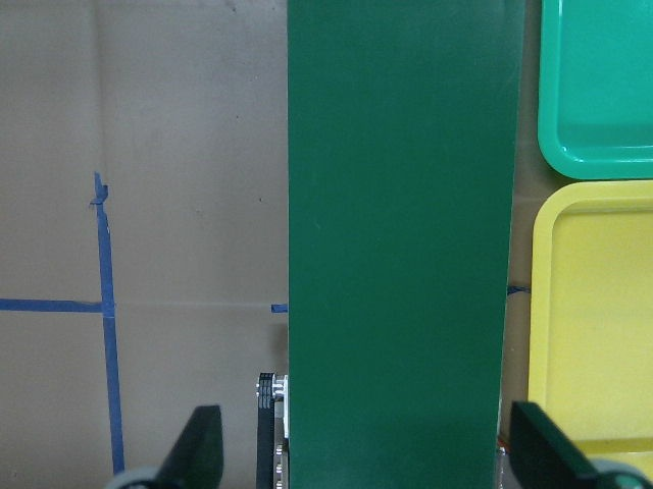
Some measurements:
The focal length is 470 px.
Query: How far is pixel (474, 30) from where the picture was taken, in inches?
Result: 11.6 in.
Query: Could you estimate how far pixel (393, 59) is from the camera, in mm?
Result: 297 mm.
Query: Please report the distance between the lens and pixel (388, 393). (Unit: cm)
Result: 33.0 cm.
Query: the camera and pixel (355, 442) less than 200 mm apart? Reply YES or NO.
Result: NO.
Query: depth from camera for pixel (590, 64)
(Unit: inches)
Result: 14.2 in.
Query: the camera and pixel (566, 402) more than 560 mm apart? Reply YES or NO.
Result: NO.
